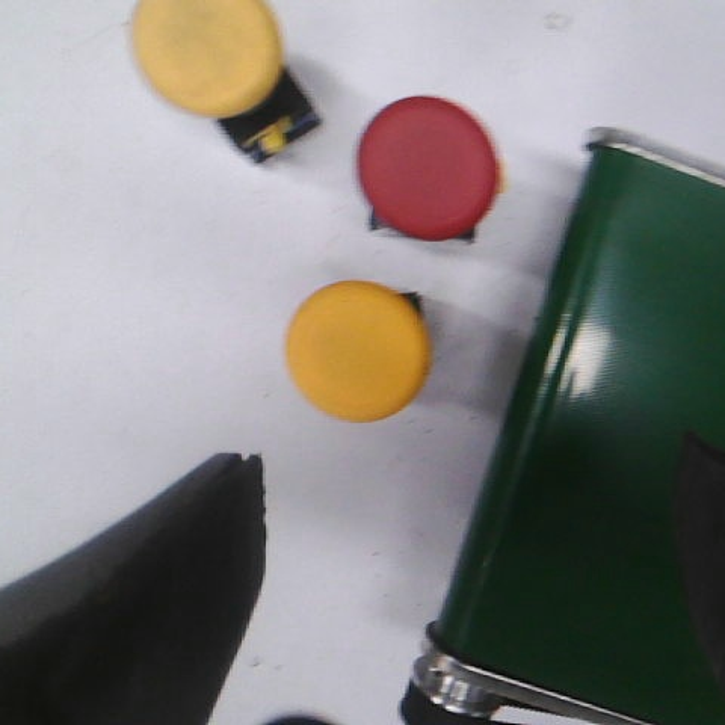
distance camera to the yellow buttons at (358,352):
19.4 centimeters
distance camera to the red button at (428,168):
19.4 centimeters
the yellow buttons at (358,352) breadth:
3.8 centimeters
